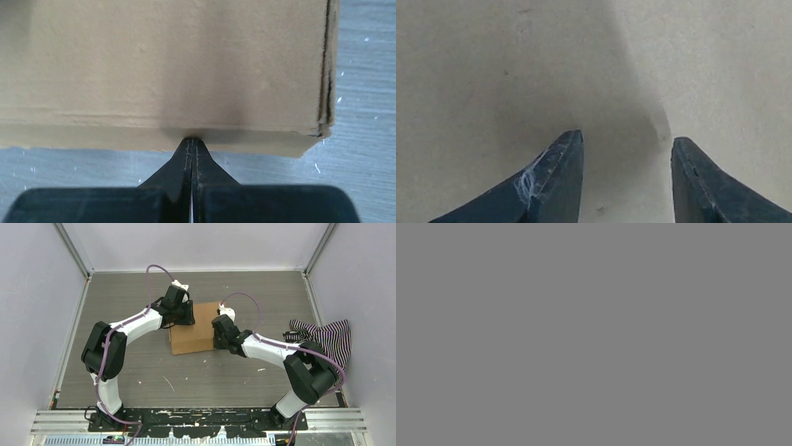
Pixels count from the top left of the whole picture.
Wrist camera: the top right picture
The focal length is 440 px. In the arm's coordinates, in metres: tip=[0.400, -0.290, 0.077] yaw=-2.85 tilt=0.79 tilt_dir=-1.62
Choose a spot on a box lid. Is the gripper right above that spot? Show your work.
Box lid: at (640, 8)
Going straight down, the gripper lands at: (611, 129)
Gap right in the picture ≈ 0.012 m
Gap up in the picture ≈ 0.044 m
Picture right, in the arm's axes = (cos(yaw), sin(yaw)) = (cos(-2.85), sin(-2.85)) = (-0.958, -0.287)
Picture up, in the arm's axes = (-sin(yaw), cos(yaw)) = (0.287, -0.958)
Move = gap right × picture right + gap up × picture up = 0.012 × (-0.958, -0.287) + 0.044 × (0.287, -0.958) = (0.001, -0.046) m
Target = tip + move = (0.400, -0.290) + (0.001, -0.046) = (0.401, -0.336) m
Distance to move = √(0.001² + (-0.046)²) = 0.046 m
Lined up (within 0.02 m)? 0.046 ≥ 0.02, so no
